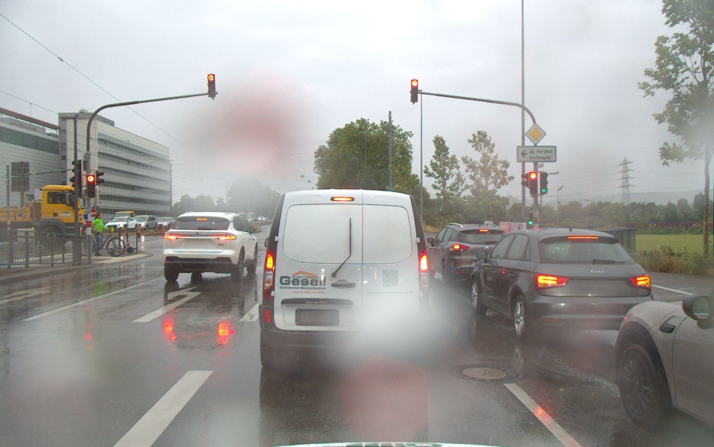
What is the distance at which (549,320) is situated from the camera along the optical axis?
284 inches

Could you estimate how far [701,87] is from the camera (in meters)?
16.1

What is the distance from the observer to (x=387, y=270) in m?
5.77

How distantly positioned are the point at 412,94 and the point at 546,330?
1674 cm

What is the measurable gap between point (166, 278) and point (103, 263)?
768cm

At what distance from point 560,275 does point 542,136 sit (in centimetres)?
1688

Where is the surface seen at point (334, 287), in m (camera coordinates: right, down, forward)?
(-0.27, 0.62, 5.73)

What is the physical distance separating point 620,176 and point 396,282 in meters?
19.1

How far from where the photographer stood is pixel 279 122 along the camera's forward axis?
5.71 m

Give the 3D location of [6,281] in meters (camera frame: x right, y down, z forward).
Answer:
(-8.11, 1.34, 13.69)

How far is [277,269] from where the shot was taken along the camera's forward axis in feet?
18.9

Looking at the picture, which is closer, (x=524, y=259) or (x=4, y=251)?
(x=524, y=259)

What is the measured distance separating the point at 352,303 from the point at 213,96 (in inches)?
732

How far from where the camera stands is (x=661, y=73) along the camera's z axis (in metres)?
16.9

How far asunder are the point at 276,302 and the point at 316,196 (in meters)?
1.05

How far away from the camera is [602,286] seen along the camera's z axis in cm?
732

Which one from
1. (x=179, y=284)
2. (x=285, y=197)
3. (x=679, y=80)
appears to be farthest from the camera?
(x=679, y=80)

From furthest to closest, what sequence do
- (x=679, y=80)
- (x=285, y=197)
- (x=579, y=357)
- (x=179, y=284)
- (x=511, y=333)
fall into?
(x=679, y=80) > (x=179, y=284) > (x=511, y=333) > (x=579, y=357) > (x=285, y=197)

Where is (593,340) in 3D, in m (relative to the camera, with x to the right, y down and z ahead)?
(2.78, 1.38, 7.22)

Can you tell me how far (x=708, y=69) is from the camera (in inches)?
670

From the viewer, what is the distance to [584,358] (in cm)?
713

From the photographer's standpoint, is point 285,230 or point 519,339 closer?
point 285,230

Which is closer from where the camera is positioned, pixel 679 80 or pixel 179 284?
pixel 179 284
